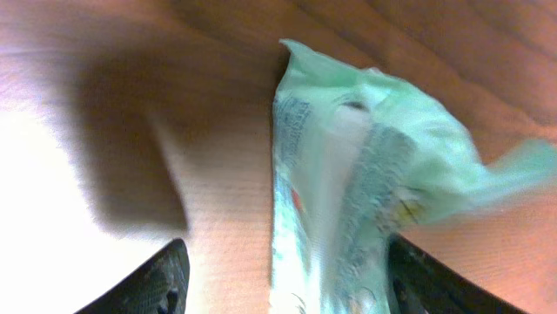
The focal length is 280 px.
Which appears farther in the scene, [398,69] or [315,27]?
[398,69]

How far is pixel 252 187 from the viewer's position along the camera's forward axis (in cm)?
10.7

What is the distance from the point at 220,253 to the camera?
11.2 centimetres

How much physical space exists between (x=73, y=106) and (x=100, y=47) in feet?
0.057

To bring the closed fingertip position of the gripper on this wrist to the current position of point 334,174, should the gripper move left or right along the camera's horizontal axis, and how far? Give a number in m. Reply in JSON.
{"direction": "right", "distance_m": 0.021}

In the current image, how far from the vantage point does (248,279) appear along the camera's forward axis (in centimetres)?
12.2

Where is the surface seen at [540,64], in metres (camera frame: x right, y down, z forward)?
(0.152, -0.053, 0.161)

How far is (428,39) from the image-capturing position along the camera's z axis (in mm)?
120

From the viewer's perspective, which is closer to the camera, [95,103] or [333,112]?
[95,103]

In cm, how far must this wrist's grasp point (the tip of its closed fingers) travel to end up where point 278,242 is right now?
2.6

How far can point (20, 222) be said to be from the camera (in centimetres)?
7.9

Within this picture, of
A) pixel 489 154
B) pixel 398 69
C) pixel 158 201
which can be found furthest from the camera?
pixel 489 154

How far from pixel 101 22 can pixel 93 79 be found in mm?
15

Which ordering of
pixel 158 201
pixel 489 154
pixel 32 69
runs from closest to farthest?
pixel 32 69
pixel 158 201
pixel 489 154

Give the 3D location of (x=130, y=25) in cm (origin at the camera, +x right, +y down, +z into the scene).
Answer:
(-3.9, -3.4, 7.4)

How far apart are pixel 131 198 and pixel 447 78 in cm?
14.3

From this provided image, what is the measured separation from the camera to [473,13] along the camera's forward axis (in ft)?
0.412

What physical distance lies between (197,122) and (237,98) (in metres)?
0.015

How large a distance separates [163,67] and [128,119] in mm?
18

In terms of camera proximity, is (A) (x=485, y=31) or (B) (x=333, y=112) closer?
(B) (x=333, y=112)

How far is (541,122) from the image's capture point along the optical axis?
18.5 cm

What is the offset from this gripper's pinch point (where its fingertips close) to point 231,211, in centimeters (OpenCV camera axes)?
(-1.7, -1.4, 1.2)

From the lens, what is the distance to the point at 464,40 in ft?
0.423

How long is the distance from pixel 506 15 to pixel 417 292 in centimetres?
14.3

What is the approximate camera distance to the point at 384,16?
4.19 inches

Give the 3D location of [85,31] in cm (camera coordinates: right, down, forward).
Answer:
(-4.8, -3.1, 7.1)

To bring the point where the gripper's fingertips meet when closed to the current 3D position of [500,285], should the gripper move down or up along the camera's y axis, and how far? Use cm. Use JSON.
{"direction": "down", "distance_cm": 8.3}
